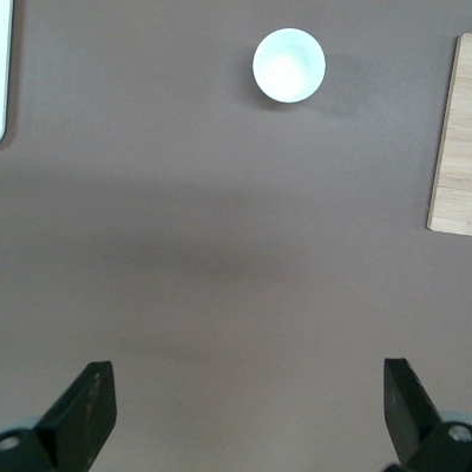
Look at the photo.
[INFO] width of the cup in scene: 3.0 in.
[INFO] the cup distance from lens: 20.5 in.
